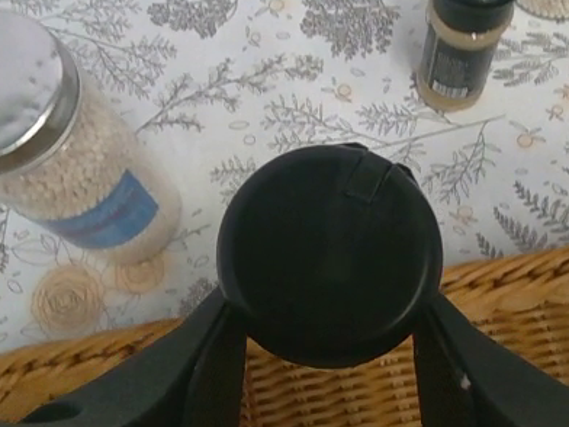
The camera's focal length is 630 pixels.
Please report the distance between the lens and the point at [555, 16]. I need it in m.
Looks like 0.359 meters.
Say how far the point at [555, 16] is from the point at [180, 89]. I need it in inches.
Straight line: 9.0 inches.
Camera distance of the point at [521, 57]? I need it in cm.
I'd say 35.9 centimeters.
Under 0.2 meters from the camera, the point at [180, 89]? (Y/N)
N
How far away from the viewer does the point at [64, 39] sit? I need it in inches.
About 15.5 inches from the camera.
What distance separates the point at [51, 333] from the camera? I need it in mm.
I'd say 340 millimeters.
